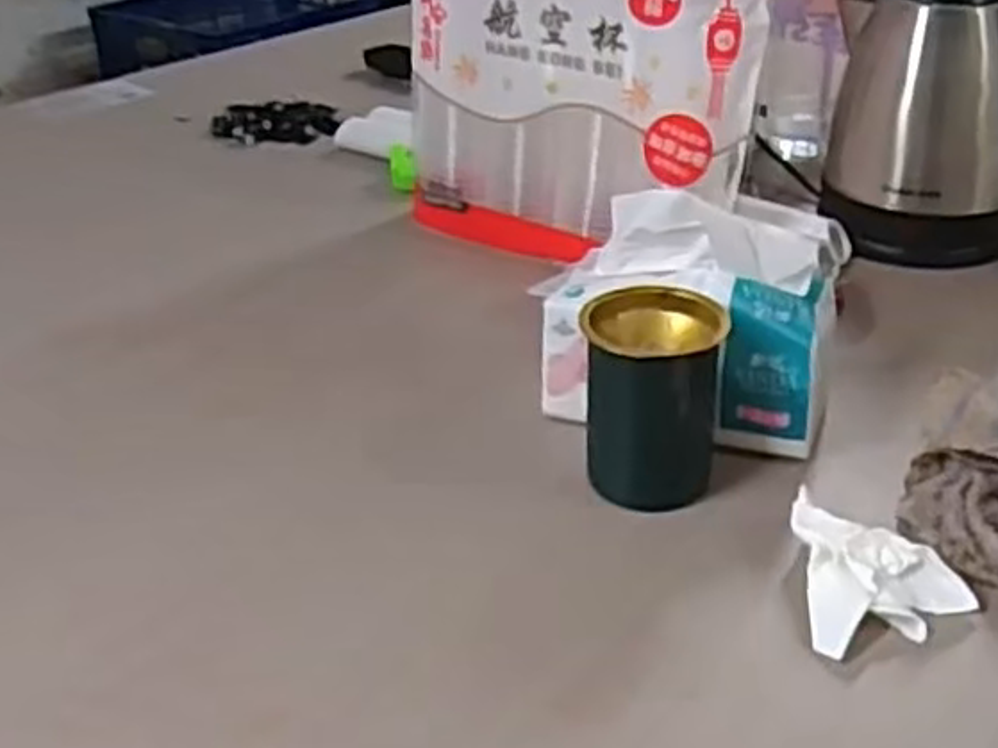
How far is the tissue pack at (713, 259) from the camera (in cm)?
69.7
